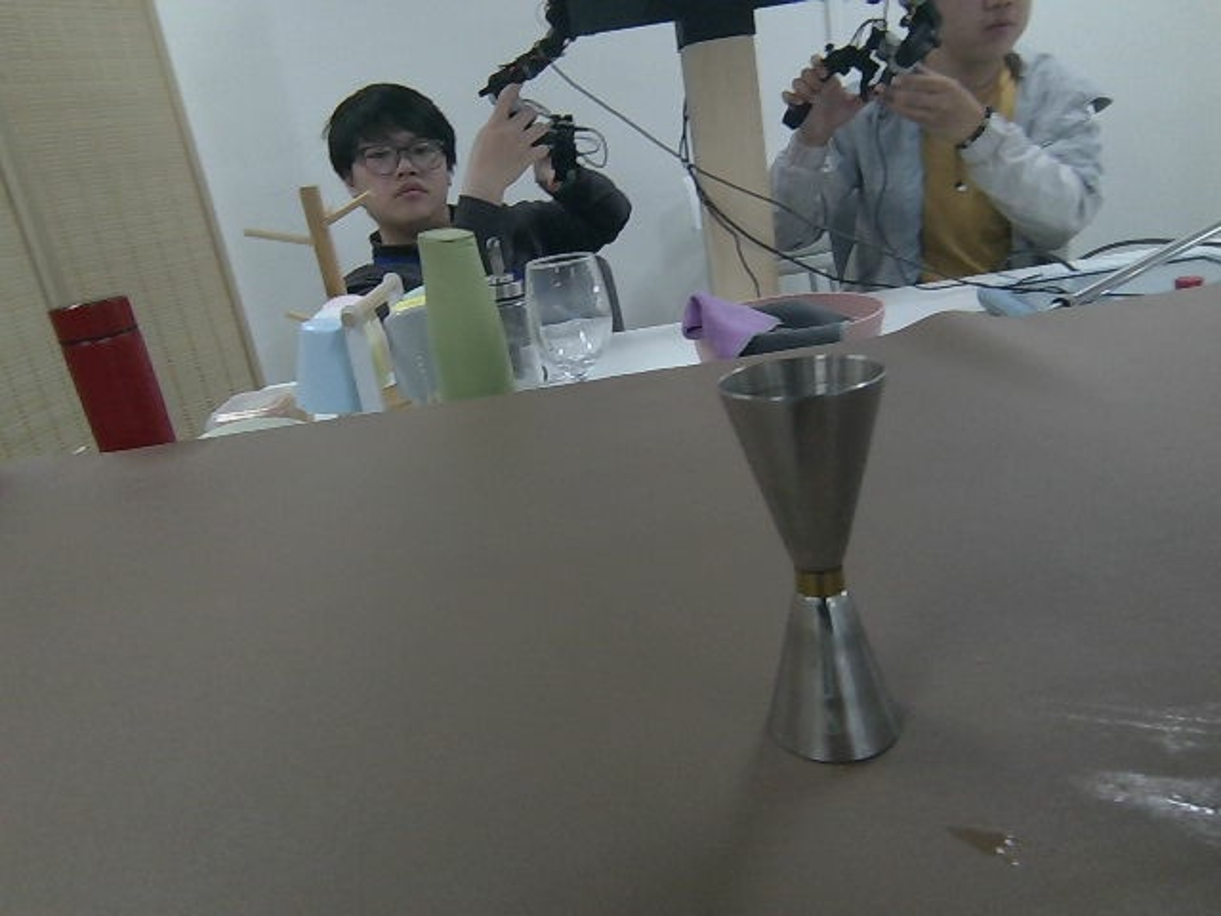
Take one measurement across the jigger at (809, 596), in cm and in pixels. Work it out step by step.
True span ≈ 12.3 cm
Edge pixels: (801, 358), (816, 760)
Span in the image = √((816 - 801)² + (760 - 358)²) = 402 px
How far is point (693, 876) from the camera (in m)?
0.235
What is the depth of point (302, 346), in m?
0.856
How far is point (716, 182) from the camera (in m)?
1.260
